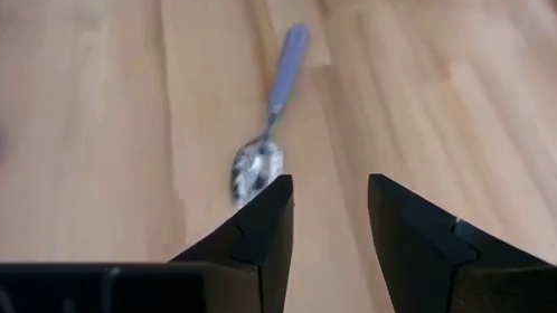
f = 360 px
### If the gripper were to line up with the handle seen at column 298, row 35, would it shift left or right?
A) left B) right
A) left

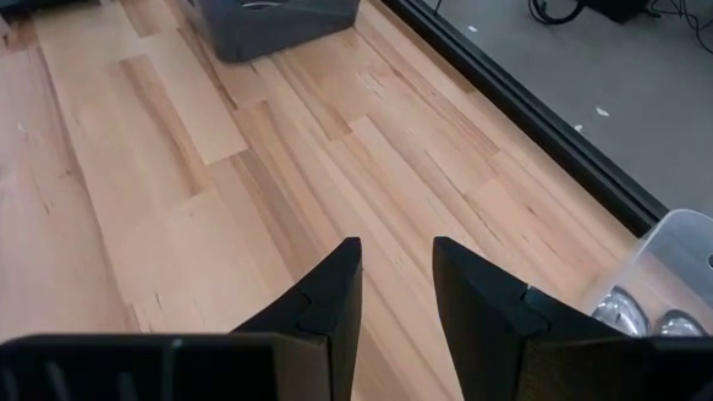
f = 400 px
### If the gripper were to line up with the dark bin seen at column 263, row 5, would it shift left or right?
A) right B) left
B) left

